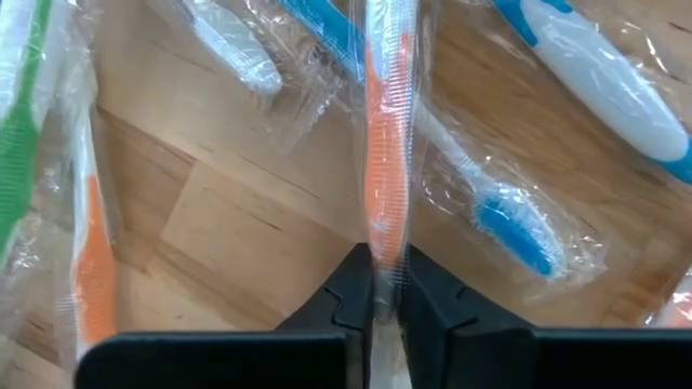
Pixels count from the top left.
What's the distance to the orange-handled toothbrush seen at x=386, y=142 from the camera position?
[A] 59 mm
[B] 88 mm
B
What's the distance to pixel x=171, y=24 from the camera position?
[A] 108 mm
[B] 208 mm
A
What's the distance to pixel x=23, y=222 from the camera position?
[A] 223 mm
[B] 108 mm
B
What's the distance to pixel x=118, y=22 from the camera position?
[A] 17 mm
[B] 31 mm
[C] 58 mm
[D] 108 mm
D
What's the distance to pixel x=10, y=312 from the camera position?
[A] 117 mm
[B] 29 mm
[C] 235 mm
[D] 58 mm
A
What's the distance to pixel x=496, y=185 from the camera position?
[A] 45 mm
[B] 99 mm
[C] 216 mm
B
